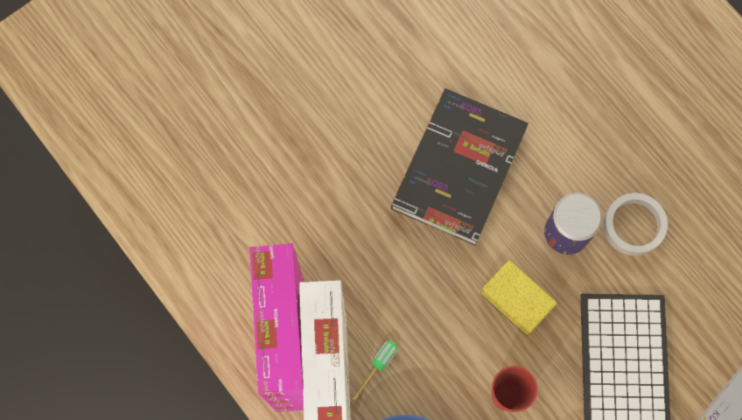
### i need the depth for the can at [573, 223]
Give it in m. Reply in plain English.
Depth: 1.76 m.

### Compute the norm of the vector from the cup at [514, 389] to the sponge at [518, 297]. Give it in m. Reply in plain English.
Around 0.14 m.

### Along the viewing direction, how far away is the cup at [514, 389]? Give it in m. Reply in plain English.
Looks like 1.80 m.

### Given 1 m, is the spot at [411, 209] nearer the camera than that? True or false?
False.

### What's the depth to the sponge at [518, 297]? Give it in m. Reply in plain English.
Estimated at 1.80 m.

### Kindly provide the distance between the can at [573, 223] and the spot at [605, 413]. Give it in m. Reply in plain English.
Roughly 0.29 m.

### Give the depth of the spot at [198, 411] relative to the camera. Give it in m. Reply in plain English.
The camera is 2.41 m from the spot at [198, 411].

